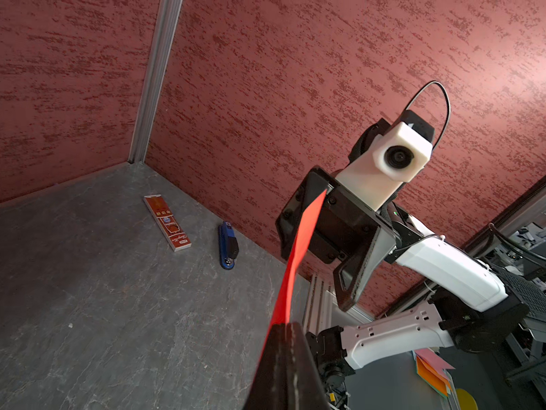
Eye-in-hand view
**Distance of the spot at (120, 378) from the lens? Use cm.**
about 40.6 centimeters

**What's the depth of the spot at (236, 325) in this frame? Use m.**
about 0.568 meters

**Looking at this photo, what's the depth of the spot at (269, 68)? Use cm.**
about 61.0 centimeters

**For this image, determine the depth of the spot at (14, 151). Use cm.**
about 50.2 centimeters

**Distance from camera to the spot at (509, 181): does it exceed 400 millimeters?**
yep

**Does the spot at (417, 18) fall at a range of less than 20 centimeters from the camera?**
nope

